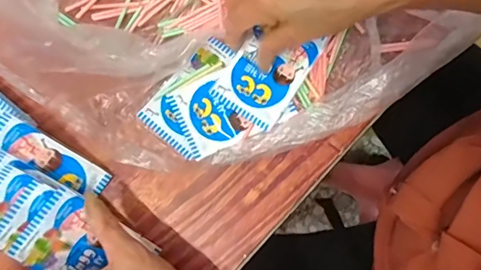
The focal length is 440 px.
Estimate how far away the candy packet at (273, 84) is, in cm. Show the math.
Endpoints: (324, 37), (264, 130)
True span ≈ 10.4 cm
Span in the image = √((324 - 264)² + (130 - 37)²) = 111 px
Depth = focal length × true span / span in the image = 440 × 10.4 / 111 = 41.2 cm
